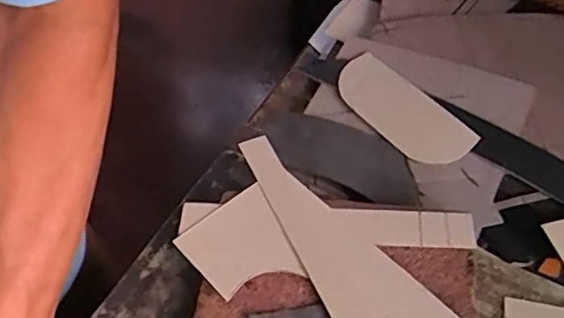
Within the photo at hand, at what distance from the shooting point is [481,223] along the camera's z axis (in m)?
0.47

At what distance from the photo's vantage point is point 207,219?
0.44 m

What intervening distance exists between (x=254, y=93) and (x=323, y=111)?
55.26 inches

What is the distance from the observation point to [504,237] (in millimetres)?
464

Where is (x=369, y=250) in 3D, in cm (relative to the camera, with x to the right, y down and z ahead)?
(6.1, 6.4, 43.1)

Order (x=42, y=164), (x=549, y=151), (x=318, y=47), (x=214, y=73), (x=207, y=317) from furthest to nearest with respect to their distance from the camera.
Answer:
(x=214, y=73) > (x=318, y=47) > (x=549, y=151) > (x=207, y=317) > (x=42, y=164)

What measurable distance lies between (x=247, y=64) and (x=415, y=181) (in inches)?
59.83

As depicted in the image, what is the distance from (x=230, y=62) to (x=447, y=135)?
1.56 meters

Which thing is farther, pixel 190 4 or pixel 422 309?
pixel 190 4

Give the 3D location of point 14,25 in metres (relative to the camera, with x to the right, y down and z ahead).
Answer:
(-0.133, -0.066, 0.306)

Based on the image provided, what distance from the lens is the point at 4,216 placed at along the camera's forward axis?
310 millimetres

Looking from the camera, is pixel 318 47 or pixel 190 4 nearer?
pixel 318 47

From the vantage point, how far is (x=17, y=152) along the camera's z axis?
304 mm

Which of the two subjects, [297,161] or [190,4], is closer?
[297,161]

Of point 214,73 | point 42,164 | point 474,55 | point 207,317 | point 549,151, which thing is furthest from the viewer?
point 214,73

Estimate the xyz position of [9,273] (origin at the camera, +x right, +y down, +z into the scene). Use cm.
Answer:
(-14.1, 5.9, 31.2)

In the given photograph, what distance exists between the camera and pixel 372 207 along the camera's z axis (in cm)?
46.0

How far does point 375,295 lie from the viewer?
1.327ft

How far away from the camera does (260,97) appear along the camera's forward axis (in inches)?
75.93

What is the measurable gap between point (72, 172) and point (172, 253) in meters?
0.15

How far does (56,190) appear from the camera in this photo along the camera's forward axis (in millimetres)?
319

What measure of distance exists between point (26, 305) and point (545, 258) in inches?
13.89

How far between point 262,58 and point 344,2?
4.180ft
